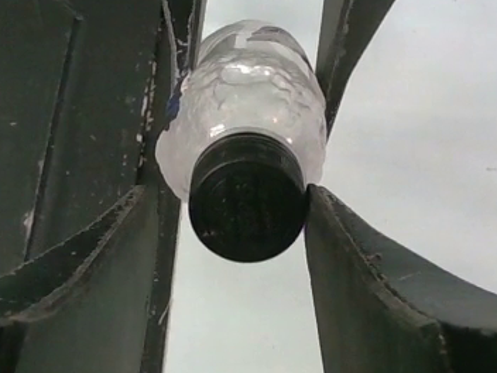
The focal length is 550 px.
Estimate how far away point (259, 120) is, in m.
0.158
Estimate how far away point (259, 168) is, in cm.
13.4
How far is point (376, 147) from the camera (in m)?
0.414
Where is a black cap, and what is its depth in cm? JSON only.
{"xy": [247, 188], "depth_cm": 13.5}
